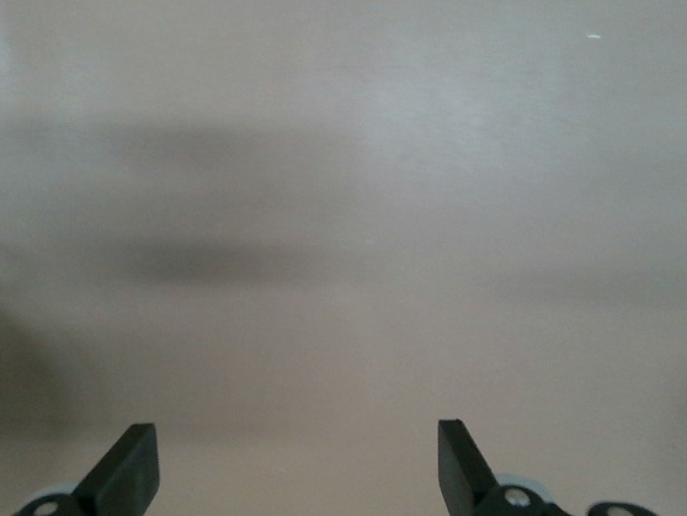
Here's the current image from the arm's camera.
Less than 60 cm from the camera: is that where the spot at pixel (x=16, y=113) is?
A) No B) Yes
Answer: B) Yes
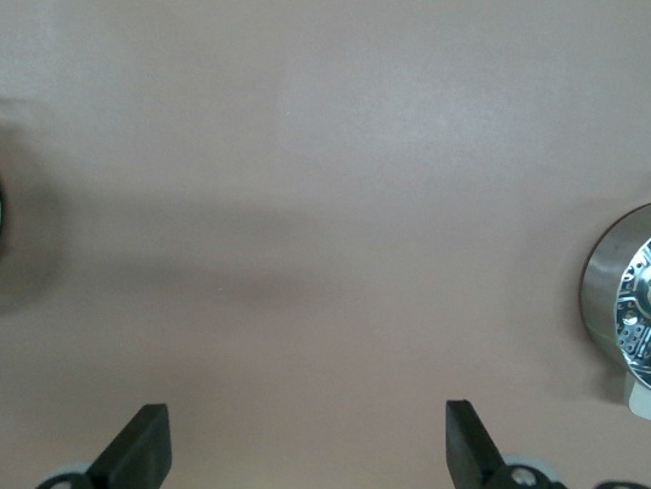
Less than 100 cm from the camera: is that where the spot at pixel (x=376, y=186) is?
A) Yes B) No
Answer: A) Yes
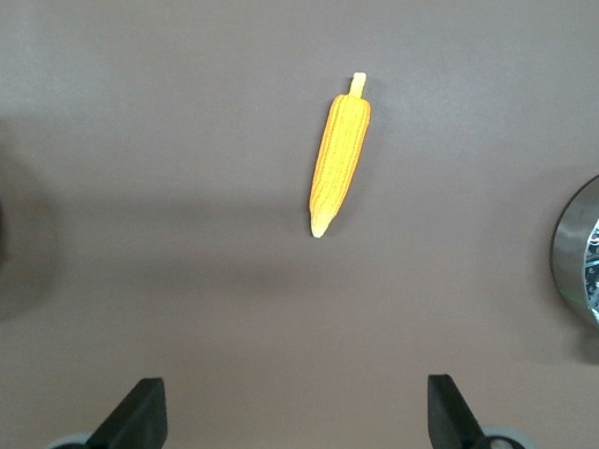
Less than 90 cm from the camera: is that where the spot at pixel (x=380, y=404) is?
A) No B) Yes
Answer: B) Yes
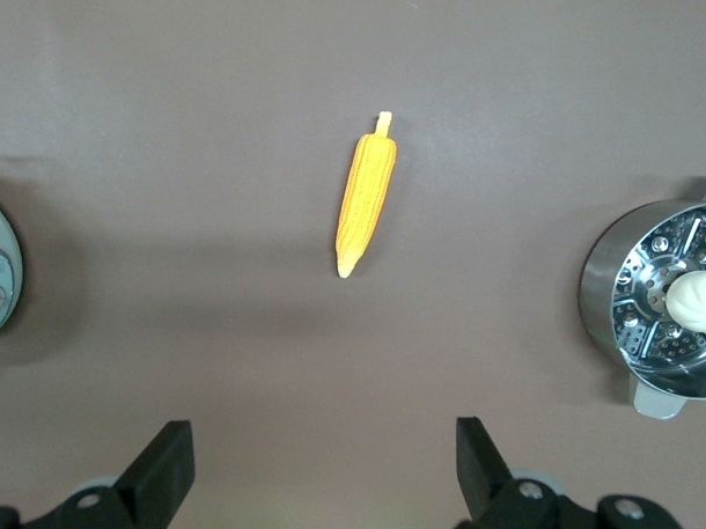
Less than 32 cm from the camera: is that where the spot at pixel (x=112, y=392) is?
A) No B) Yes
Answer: A) No
